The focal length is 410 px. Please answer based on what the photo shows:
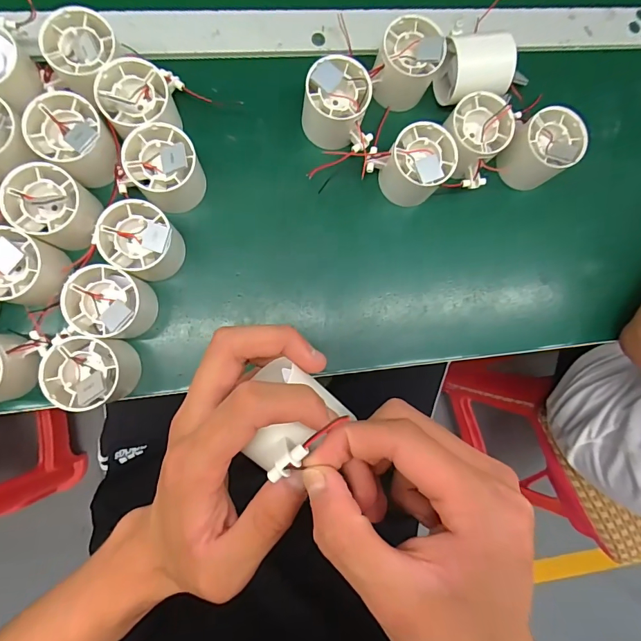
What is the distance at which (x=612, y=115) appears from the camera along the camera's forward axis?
0.414 m

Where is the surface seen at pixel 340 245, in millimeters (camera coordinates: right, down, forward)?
(19, -70, 376)

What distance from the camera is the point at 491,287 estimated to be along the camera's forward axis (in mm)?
385

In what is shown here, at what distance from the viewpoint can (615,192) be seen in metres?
0.417

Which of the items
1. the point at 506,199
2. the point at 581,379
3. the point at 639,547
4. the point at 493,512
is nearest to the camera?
the point at 493,512

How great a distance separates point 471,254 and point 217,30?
313 mm

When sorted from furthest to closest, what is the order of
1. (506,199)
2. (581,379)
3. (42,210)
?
1. (581,379)
2. (506,199)
3. (42,210)

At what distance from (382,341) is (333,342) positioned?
0.150ft

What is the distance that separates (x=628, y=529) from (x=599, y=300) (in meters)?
0.510

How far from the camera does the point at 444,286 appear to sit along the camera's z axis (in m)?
0.382

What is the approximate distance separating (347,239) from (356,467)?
235 millimetres

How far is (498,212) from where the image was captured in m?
0.398

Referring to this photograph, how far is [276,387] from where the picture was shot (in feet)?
0.604

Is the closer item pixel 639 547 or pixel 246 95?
pixel 246 95

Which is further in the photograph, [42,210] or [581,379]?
[581,379]

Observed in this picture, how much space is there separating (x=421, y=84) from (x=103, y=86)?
0.271 meters

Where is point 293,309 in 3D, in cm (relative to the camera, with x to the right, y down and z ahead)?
(-2.5, -1.0, 36.5)

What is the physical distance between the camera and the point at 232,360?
203 mm

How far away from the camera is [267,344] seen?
0.205 m

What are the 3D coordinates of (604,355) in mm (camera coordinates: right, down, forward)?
(381, 47, 544)

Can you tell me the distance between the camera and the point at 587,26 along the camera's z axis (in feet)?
1.363

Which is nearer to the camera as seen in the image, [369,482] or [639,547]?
[369,482]

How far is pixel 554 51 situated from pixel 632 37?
0.086 meters
